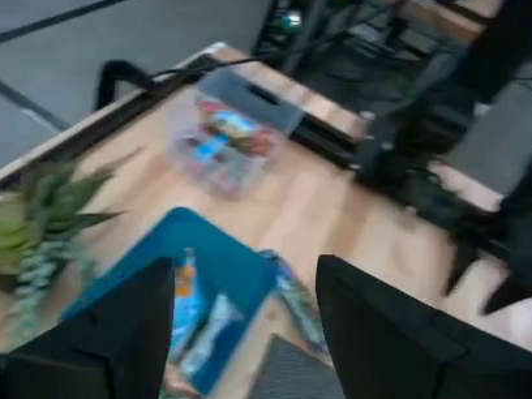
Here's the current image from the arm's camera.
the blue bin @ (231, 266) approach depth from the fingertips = 29.5 centimeters.
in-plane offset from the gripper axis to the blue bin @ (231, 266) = Right: 1.1 centimeters / down: 15.6 centimeters.
